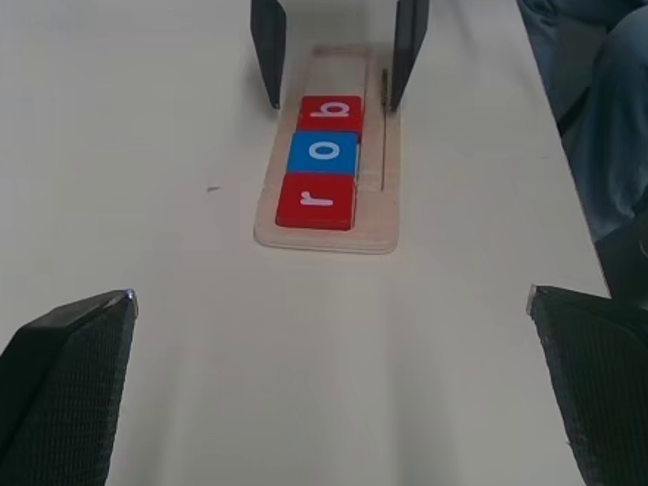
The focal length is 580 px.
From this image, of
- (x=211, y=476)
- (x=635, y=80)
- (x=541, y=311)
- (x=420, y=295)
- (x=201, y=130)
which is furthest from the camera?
(x=635, y=80)

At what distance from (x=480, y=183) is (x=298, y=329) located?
0.369ft

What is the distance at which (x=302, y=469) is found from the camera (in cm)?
17.7

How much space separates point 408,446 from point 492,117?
18.4 cm

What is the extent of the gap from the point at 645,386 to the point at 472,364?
130 mm

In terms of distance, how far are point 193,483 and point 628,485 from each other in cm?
13.1

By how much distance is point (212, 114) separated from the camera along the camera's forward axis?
301 mm

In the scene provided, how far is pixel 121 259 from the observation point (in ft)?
0.77

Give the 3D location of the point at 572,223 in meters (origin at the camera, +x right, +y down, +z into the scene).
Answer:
(0.105, -0.008, 0.254)

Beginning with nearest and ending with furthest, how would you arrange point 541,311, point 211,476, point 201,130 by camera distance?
point 541,311
point 211,476
point 201,130

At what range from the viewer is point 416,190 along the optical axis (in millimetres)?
262

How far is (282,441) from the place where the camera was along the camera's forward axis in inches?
7.19

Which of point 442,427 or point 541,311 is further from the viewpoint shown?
point 442,427

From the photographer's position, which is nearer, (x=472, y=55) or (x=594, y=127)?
(x=472, y=55)

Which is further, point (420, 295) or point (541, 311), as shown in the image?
point (420, 295)

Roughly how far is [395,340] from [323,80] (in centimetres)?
16.7

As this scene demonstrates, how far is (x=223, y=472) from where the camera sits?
175 mm

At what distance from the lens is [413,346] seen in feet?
0.68

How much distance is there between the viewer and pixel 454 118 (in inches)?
11.75

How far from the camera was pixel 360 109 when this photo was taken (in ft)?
0.95

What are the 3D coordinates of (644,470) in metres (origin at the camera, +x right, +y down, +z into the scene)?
(0.040, 0.029, 0.074)

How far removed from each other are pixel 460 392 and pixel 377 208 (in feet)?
0.29

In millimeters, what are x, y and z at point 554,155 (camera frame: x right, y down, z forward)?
(110, -42, 285)
